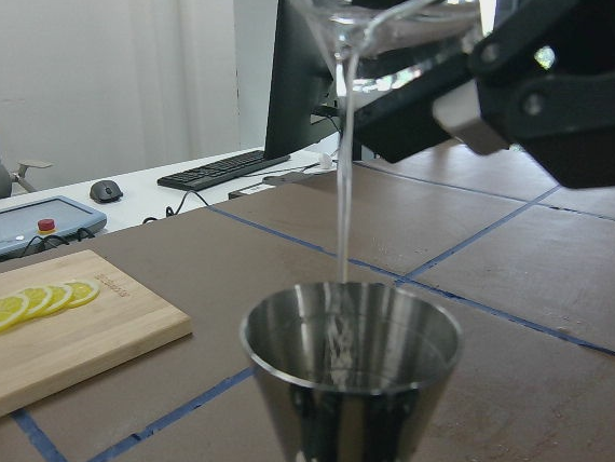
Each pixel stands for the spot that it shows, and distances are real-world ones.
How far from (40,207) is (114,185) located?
20.3cm

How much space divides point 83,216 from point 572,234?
2.940 feet

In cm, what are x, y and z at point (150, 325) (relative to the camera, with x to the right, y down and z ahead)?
(-14.7, 8.8, 46.9)

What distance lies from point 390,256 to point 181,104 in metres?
2.25

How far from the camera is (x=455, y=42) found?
168 mm

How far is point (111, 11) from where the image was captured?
99.53 inches

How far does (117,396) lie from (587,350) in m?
0.41

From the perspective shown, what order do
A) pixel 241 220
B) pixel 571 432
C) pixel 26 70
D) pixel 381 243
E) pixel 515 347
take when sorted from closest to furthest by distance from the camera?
pixel 571 432 < pixel 515 347 < pixel 381 243 < pixel 241 220 < pixel 26 70

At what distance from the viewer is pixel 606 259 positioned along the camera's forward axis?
649 mm

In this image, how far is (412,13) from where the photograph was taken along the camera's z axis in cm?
17.0

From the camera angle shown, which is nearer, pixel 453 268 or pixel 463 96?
pixel 463 96

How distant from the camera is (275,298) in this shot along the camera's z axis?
0.729 feet

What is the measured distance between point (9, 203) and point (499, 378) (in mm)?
1162

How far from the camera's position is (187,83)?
2.59 meters

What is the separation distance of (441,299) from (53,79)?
2.44 m

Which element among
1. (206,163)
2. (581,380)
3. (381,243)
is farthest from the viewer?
(206,163)

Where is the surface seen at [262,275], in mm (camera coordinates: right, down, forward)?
(-54, 54, 607)

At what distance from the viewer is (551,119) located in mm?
129

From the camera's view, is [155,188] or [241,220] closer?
[241,220]

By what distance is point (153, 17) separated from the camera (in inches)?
100.70

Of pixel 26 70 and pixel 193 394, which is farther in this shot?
pixel 26 70

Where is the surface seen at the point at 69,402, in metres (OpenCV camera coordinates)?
(-0.188, 0.135, 0.395)

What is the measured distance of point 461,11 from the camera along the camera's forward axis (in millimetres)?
168
